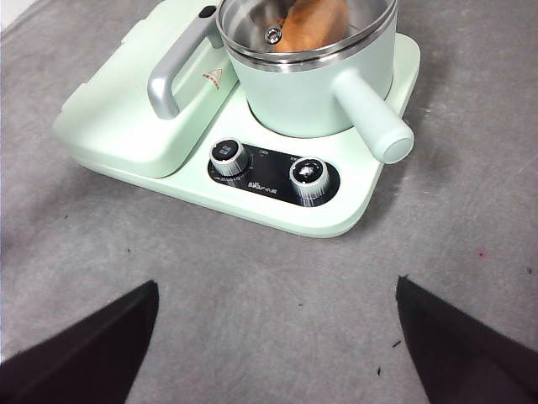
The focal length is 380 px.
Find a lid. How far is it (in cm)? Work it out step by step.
Pixel: (281, 31)
Endpoints: (220, 31), (373, 31)
Apparent size = 373 − 220 = 153 px
Physical size ≈ 13.4 cm
Depth = focal length × physical size / apparent size = 380 × 13.4 / 153 = 33.3 cm
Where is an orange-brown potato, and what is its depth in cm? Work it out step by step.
Pixel: (316, 23)
Endpoints: (283, 26), (346, 26)
Apparent size = 346 − 283 = 63 px
Physical size ≈ 6.0 cm
Depth = focal length × physical size / apparent size = 380 × 6.0 / 63 = 36.2 cm
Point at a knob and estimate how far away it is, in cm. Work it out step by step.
Pixel: (308, 172)
Endpoints: (309, 157), (309, 199)
Apparent size = 199 − 157 = 42 px
Physical size ≈ 3.6 cm
Depth = focal length × physical size / apparent size = 380 × 3.6 / 42 = 32.6 cm
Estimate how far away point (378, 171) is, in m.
0.339
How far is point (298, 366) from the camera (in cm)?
31.4
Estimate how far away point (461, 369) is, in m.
0.086
